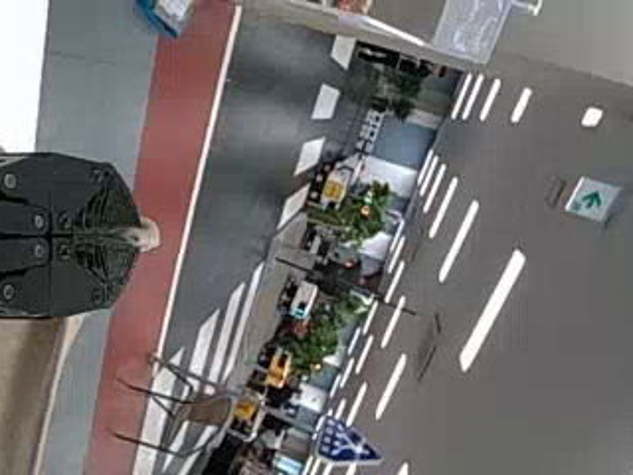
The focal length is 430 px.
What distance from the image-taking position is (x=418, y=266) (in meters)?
8.93

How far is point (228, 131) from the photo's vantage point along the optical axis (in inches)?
136.65

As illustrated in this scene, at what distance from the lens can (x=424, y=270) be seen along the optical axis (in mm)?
8239

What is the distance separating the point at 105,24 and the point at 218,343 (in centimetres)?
475.6

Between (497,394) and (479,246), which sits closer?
(497,394)

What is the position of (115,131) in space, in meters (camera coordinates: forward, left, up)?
(2.010, 0.979, 0.517)

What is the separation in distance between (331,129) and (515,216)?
482.5 centimetres

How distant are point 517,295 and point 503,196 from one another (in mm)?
1828

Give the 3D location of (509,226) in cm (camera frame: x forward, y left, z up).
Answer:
(468.1, -202.7, 11.6)

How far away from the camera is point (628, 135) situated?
302.6 centimetres

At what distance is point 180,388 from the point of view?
462.8 centimetres

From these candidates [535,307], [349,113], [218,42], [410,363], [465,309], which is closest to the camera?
[218,42]

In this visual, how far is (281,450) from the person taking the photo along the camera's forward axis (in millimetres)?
9600

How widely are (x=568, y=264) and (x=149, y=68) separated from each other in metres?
3.02

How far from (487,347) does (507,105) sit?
428.9 cm

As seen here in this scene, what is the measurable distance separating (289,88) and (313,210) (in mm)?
4401

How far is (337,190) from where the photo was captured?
29.738 feet

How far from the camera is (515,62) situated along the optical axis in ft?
6.44

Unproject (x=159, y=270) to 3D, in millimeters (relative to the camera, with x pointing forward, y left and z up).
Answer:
(3077, 1160, -241)

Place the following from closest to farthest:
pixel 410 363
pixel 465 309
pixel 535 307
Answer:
1. pixel 535 307
2. pixel 465 309
3. pixel 410 363

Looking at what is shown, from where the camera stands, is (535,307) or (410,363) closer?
(535,307)

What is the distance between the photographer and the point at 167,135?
2.51 metres

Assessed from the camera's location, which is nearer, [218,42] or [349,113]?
[218,42]
